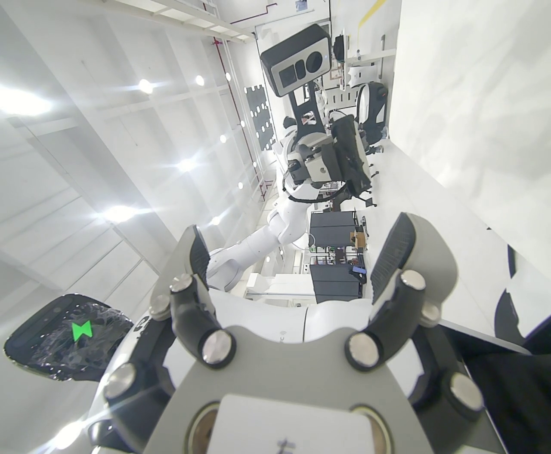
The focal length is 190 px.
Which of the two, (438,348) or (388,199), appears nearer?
(438,348)

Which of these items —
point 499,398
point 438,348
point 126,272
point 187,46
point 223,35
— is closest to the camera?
point 438,348

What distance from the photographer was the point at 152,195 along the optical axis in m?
3.907

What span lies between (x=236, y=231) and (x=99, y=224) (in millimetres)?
3345

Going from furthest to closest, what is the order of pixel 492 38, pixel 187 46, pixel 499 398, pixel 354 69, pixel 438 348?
pixel 187 46 > pixel 354 69 > pixel 499 398 > pixel 492 38 > pixel 438 348

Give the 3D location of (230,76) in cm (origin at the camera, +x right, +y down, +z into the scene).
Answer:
(-188.4, -419.8, 590.5)

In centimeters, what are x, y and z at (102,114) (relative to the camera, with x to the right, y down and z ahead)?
(-318.0, -163.9, 321.6)

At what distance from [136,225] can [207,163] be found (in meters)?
2.269

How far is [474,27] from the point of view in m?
0.240

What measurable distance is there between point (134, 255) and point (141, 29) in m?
4.421

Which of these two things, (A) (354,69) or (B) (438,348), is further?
(A) (354,69)

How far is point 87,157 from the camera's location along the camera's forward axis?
3148 mm

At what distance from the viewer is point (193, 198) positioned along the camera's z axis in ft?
15.662

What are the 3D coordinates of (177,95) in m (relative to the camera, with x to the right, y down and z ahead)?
(-2.642, -2.694, 4.408)

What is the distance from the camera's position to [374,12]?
2719 mm

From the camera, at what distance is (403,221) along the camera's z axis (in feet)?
0.301

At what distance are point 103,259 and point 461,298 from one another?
15.816 ft

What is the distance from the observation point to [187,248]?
0.097 meters

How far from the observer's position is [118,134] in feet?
11.195

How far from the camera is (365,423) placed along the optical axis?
0.046 metres

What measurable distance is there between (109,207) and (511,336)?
15.820ft

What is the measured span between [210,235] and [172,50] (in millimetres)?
4392
